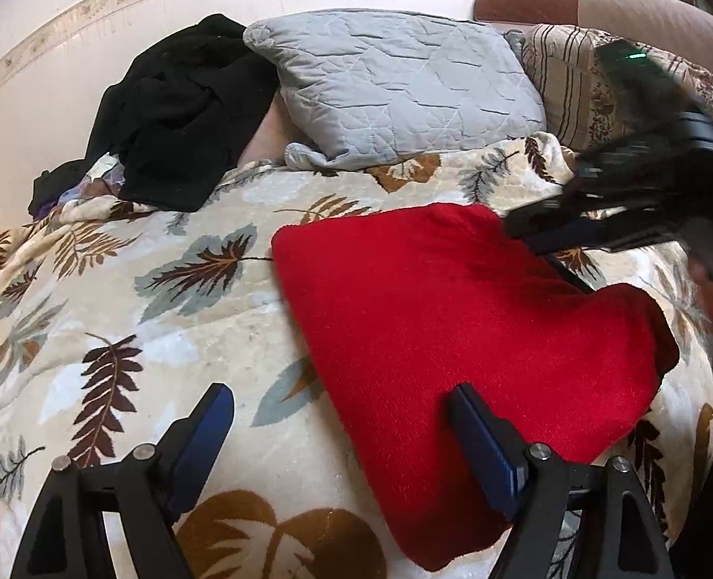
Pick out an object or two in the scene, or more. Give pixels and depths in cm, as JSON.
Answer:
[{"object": "leaf-patterned blanket", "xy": [134, 308], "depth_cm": 24.5}, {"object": "grey quilted pillow", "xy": [392, 86], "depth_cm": 42.7}, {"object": "folded red garment", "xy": [464, 328], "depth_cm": 14.6}, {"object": "striped pillow", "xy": [573, 91], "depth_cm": 46.3}]

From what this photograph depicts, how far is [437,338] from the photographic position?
0.144 m

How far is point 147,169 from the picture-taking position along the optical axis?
404 mm

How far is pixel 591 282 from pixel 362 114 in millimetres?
363

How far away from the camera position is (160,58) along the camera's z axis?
1.494 ft

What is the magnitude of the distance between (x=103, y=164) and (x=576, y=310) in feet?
2.561

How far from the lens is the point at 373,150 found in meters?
0.421

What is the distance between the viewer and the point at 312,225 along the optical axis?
11.01 inches

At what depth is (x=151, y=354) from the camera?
8.11 inches

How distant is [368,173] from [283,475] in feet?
1.308

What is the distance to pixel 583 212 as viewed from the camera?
5.29 inches

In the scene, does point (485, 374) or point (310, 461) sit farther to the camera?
point (310, 461)

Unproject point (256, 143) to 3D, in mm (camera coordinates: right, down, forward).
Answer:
(-175, -263, 506)

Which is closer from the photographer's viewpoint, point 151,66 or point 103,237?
point 103,237

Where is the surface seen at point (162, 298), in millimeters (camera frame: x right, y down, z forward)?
(-180, 7, 256)

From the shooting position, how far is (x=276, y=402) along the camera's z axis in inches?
7.20

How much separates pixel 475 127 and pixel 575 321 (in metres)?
0.458

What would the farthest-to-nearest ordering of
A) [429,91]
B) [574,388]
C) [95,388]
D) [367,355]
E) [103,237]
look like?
[429,91] → [103,237] → [95,388] → [367,355] → [574,388]
